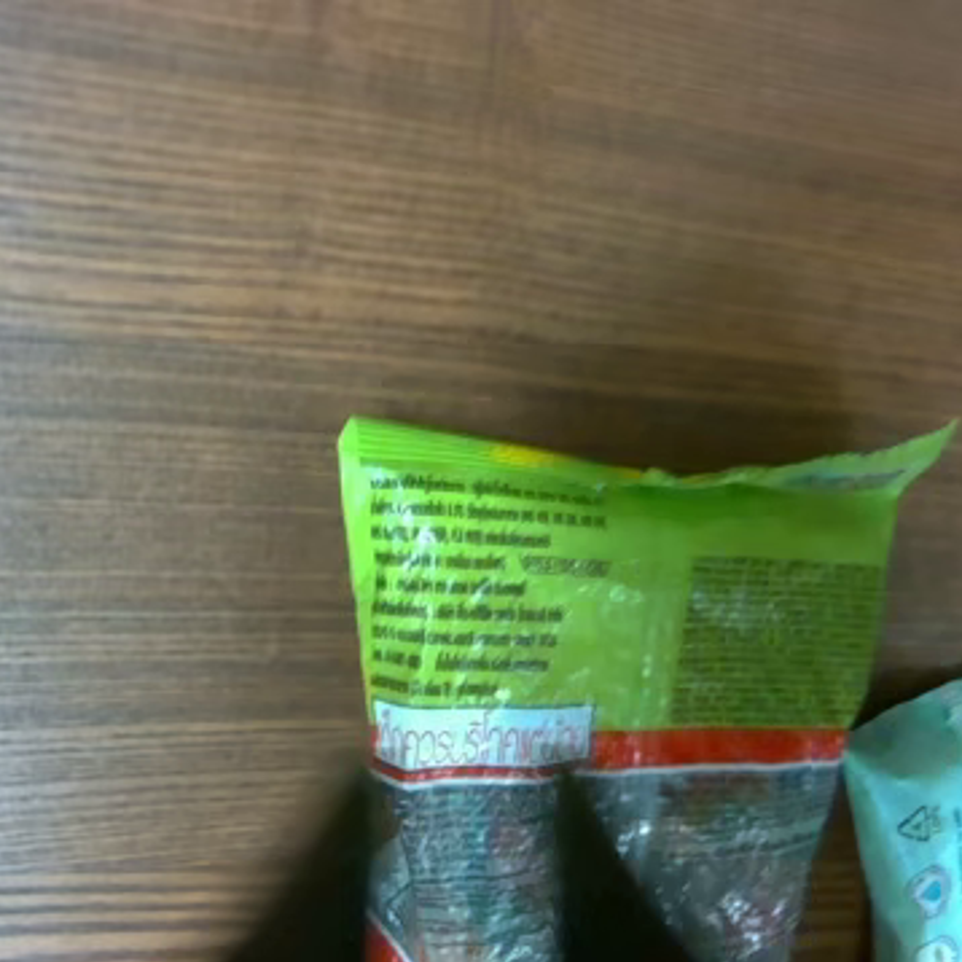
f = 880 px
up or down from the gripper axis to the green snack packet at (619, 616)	down
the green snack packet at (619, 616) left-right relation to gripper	right
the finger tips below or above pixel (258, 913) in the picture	above
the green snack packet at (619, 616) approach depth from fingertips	79 mm
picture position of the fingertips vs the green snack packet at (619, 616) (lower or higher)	lower
